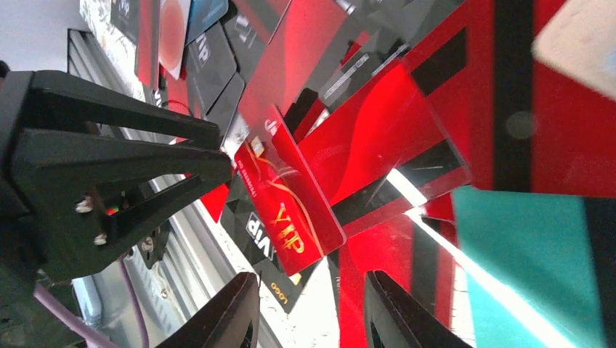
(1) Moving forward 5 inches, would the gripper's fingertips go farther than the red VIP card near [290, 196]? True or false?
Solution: True
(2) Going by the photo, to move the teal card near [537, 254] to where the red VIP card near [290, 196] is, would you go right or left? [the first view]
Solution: Left
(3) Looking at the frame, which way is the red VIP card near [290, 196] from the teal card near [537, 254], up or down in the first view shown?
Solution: Up
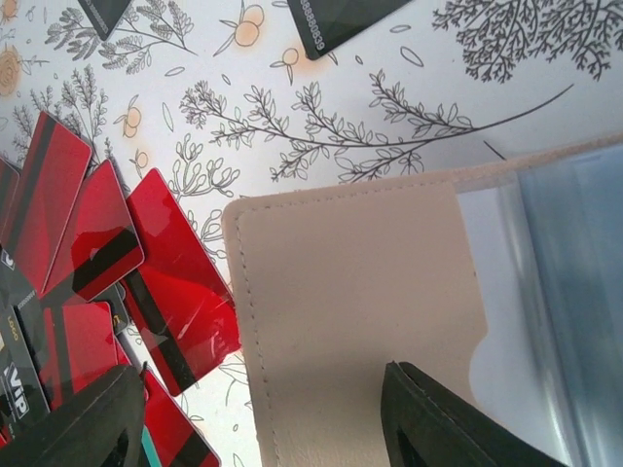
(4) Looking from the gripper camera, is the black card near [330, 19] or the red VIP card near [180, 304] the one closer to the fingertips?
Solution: The red VIP card
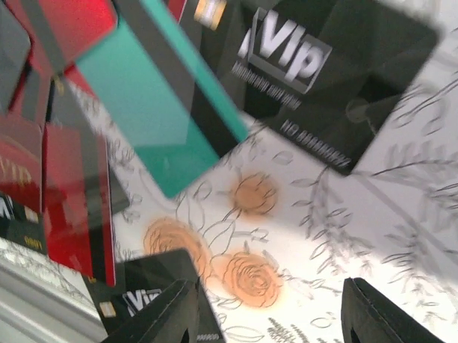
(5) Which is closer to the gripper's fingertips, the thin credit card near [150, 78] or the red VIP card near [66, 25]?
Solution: The thin credit card
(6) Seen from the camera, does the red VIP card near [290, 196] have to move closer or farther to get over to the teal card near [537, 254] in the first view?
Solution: Closer
